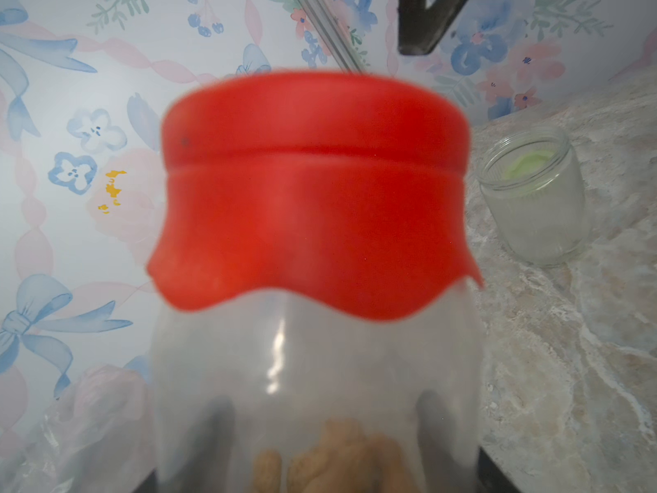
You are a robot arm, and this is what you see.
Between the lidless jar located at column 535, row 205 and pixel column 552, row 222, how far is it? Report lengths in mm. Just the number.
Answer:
28
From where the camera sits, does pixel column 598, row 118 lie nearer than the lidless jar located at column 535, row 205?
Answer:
No.
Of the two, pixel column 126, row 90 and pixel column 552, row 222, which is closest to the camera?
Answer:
pixel column 552, row 222
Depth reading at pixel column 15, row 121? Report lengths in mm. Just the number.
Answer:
407
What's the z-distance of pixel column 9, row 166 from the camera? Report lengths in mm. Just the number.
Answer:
403
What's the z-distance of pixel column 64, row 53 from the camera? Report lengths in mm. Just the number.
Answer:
436
